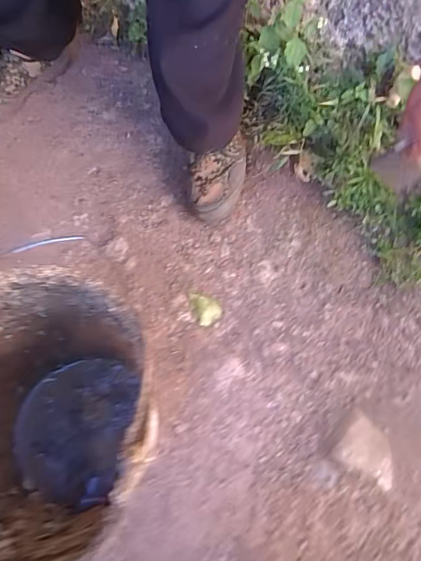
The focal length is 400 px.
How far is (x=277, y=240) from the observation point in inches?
23.83

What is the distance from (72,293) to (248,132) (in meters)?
0.42

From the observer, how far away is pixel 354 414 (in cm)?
50.5

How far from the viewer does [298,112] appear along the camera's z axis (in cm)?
62.2

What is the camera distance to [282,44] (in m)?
0.59

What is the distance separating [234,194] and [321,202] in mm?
141

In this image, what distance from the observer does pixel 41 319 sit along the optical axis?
1.438 ft

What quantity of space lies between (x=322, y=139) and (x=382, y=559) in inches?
22.52

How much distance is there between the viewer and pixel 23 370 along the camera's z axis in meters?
0.50

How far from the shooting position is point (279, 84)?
62.9 centimetres

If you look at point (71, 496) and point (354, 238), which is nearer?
point (71, 496)

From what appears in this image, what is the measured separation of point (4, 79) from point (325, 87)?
51.8cm

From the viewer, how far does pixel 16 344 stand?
0.46 m

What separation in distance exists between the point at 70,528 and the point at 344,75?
72.1 centimetres

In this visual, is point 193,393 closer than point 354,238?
Yes

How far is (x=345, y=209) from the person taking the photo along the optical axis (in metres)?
0.60

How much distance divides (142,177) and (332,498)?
0.54 metres

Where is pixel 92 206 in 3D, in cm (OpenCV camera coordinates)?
(-19.1, -11.9, 64.2)

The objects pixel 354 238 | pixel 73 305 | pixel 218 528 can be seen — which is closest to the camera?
pixel 73 305

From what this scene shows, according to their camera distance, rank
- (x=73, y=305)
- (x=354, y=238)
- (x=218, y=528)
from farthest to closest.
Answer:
1. (x=354, y=238)
2. (x=218, y=528)
3. (x=73, y=305)

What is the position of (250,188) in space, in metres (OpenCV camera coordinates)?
(0.064, -0.149, 0.642)

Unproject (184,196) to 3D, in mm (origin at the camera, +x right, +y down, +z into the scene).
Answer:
(-42, -136, 640)

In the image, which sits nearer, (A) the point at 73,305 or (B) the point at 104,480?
(A) the point at 73,305
